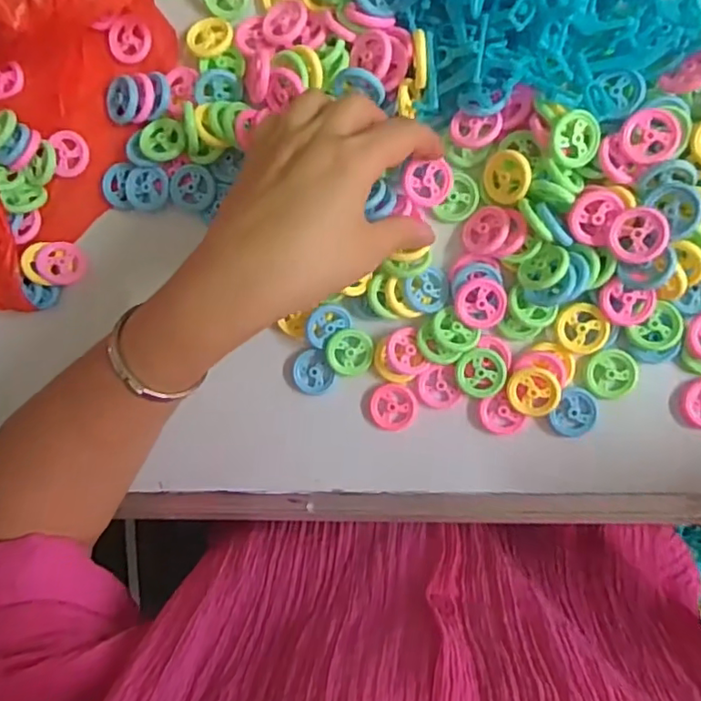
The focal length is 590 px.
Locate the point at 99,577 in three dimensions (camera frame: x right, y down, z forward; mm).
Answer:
(-148, 134, 346)

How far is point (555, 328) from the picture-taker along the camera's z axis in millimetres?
345

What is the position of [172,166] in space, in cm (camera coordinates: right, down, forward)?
(-11.3, -11.7, 37.4)

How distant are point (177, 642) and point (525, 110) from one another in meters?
0.35

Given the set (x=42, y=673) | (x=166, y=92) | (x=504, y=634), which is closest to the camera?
(x=42, y=673)

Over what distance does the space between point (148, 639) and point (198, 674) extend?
0.03 meters

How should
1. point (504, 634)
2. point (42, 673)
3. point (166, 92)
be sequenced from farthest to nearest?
point (166, 92), point (504, 634), point (42, 673)

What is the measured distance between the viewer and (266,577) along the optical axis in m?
0.36

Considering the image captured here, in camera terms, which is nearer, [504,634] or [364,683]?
[364,683]

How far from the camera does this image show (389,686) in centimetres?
28.1

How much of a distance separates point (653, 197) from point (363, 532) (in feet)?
0.87

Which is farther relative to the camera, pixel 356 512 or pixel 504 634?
pixel 356 512

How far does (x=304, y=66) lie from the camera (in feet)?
1.11

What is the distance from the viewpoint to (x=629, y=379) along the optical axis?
0.34 metres

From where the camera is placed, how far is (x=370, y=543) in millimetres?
378

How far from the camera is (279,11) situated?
0.35m

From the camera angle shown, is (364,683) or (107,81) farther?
(107,81)

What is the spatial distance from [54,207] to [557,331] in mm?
335

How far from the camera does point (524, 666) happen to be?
295mm

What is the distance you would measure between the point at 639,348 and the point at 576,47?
0.569 feet

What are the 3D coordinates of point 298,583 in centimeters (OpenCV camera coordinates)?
(-3.2, 14.1, 35.5)

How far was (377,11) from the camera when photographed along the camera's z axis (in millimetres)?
334

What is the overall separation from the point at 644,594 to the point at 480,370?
0.623 feet
